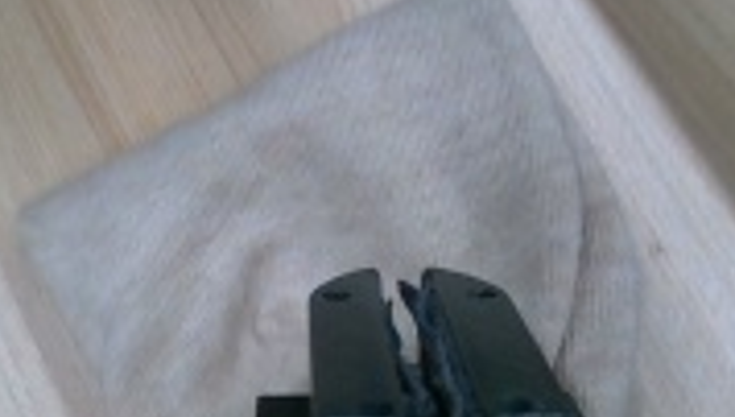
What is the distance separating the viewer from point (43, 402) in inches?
5.86

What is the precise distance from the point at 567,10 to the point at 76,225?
9.9cm

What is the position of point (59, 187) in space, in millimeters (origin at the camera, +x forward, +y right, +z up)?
(161, -56, 4)

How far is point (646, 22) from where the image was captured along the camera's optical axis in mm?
172

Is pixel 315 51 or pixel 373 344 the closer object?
pixel 373 344

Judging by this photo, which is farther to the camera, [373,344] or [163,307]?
[163,307]

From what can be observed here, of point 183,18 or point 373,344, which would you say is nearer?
point 373,344

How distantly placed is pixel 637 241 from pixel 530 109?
30 mm

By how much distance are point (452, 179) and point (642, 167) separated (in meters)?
0.035

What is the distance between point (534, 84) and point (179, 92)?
0.211 feet

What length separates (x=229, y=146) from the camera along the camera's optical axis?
0.159m

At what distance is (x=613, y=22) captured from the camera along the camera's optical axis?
172 millimetres

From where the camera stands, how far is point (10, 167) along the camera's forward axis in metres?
0.162

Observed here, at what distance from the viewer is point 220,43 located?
0.557 ft

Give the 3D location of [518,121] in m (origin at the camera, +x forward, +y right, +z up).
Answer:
(0.161, 0.026, 0.015)

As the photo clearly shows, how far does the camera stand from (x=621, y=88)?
16.8cm

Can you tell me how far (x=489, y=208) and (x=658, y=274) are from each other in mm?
32

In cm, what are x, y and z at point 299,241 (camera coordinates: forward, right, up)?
(15.4, -1.2, -0.6)

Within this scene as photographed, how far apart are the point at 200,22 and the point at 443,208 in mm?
59

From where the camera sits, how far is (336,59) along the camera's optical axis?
16.5 cm

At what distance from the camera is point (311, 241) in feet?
0.507
